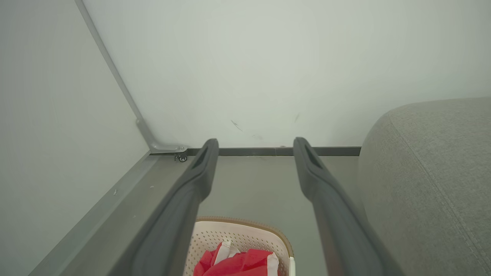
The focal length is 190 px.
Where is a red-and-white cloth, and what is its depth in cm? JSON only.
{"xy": [224, 262], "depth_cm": 44.4}
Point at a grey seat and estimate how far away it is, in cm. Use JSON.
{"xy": [425, 161], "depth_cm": 28.5}
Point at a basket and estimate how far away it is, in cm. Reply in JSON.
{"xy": [249, 235], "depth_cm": 48.7}
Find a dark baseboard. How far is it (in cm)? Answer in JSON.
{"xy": [324, 150], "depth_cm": 80.3}
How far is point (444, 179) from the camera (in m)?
0.249
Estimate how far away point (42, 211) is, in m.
0.569
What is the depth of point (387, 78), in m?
0.591
